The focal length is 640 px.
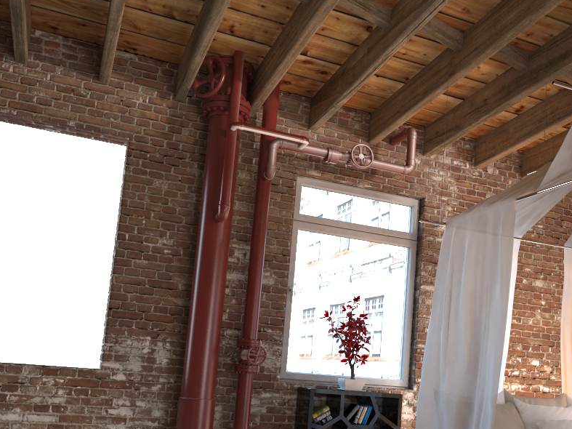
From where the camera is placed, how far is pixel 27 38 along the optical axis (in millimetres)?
4915

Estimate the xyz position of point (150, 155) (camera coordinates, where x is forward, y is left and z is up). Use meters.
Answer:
(5.27, 1.08, 0.46)

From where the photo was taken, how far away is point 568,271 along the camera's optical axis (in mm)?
4864

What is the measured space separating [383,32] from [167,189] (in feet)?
6.72

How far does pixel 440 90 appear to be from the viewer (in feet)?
16.2

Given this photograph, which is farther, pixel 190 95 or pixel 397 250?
pixel 397 250

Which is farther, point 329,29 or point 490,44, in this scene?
point 329,29

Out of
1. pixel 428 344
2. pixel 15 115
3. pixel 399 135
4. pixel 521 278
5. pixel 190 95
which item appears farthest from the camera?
pixel 521 278

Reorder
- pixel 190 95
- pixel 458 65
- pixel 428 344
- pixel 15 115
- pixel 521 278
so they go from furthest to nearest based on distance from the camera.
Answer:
1. pixel 521 278
2. pixel 190 95
3. pixel 15 115
4. pixel 458 65
5. pixel 428 344

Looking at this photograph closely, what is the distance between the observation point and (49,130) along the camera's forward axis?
526 cm

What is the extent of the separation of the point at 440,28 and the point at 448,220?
52.2 inches

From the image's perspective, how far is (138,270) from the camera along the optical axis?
505 cm

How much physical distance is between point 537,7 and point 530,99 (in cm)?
172

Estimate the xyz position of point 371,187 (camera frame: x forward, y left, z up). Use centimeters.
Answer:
(593, -79, 24)

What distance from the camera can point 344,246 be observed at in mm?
5781

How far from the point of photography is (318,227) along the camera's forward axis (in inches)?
225

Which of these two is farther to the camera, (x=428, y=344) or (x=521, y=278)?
(x=521, y=278)

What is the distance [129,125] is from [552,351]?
4.55m

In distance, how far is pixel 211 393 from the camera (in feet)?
15.6

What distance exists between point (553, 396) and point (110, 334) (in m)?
4.31

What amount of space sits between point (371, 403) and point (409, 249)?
1.56 m

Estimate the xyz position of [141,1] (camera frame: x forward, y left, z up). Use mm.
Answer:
(4695, 992, 1446)

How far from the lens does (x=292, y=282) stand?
5.53 m
